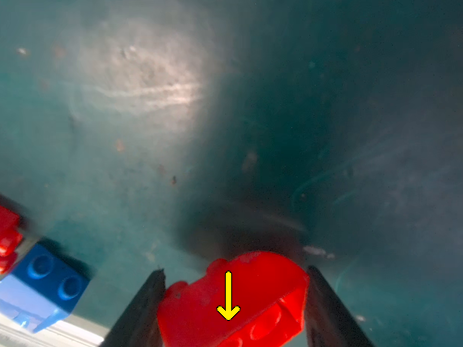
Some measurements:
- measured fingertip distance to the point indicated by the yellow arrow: 0.6 in
